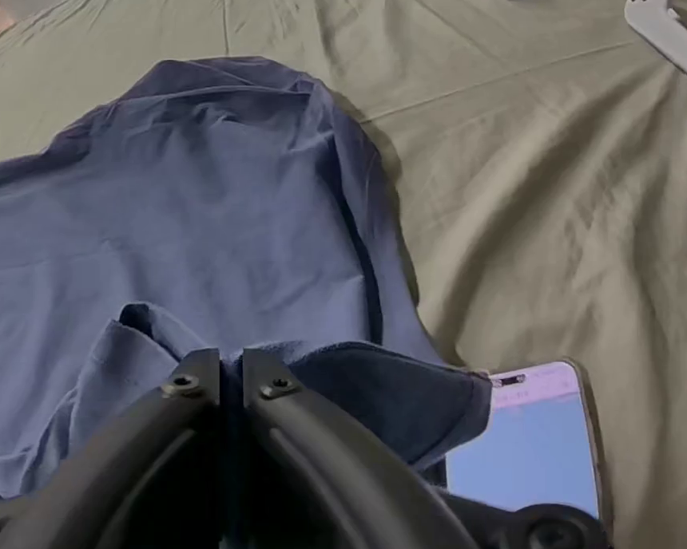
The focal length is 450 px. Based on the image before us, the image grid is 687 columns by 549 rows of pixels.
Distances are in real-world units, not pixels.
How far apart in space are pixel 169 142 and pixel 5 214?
18.2cm

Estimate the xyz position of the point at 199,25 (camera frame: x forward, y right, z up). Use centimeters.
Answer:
(49.6, -17.7, 31.6)

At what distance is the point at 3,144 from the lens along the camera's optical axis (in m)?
0.429

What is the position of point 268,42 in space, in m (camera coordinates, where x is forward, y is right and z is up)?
(0.436, -0.074, 0.247)

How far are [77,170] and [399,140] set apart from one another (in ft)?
0.937

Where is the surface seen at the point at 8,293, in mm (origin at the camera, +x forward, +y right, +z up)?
(290, -256, -29)

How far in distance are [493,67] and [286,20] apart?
0.252 meters

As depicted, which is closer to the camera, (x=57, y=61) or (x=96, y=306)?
(x=96, y=306)

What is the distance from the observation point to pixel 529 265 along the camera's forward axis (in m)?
0.252

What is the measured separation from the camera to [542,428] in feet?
0.663

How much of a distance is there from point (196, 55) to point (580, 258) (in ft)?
1.436

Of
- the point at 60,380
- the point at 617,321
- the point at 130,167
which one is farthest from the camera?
the point at 130,167

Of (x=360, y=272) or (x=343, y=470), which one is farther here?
(x=360, y=272)

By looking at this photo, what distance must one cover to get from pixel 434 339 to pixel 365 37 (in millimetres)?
313

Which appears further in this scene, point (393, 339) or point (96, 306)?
point (96, 306)

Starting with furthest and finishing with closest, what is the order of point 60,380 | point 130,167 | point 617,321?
point 130,167, point 60,380, point 617,321

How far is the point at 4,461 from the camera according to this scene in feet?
0.707

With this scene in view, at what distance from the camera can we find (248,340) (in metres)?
0.253

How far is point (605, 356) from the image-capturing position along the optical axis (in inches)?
8.52

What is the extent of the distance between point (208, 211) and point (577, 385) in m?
0.255

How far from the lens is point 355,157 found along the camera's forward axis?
11.38 inches

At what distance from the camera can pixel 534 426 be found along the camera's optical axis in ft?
0.668

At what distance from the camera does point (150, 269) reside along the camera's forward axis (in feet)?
0.943
